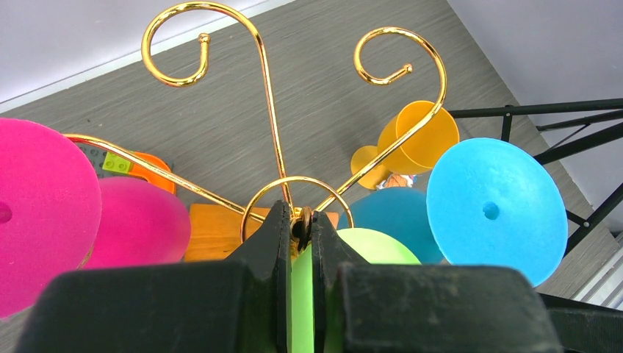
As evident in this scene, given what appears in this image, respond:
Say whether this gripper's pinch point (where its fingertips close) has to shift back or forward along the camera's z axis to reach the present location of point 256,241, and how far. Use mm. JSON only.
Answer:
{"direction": "back", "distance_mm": 52}

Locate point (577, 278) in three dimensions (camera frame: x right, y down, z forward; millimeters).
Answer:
(478, 181, 563)

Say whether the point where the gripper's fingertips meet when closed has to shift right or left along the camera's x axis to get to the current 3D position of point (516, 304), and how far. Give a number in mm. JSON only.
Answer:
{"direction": "right", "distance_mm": 24}

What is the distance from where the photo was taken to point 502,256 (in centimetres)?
15.0

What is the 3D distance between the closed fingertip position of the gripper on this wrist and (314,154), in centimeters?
36.8

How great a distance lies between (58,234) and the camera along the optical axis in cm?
12.0

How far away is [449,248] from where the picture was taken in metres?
0.144

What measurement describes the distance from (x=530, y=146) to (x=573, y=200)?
0.130m

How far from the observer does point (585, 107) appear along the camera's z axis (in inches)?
15.65

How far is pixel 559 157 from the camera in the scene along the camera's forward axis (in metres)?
0.475

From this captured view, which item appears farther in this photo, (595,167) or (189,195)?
(595,167)

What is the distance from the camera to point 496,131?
601 millimetres

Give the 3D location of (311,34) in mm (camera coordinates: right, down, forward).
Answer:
(-1, -254, 564)

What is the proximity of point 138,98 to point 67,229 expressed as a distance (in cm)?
41.5

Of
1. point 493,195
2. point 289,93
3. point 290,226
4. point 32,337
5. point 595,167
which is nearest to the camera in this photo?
point 32,337

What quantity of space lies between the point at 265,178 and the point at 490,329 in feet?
1.528

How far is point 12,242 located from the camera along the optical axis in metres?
0.116

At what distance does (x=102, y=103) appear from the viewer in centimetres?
46.2

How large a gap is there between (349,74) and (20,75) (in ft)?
1.587

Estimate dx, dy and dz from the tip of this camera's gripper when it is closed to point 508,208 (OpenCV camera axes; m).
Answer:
(0.101, -0.003, 0.007)

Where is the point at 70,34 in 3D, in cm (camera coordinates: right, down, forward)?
(-32.0, -19.0, 41.7)

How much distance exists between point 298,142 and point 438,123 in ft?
0.703

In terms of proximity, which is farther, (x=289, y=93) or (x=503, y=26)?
(x=503, y=26)

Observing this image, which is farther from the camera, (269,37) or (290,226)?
(269,37)

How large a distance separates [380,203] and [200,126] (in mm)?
347

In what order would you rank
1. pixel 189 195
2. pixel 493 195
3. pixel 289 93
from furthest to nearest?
1. pixel 289 93
2. pixel 189 195
3. pixel 493 195

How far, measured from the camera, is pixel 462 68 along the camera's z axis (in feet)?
2.029
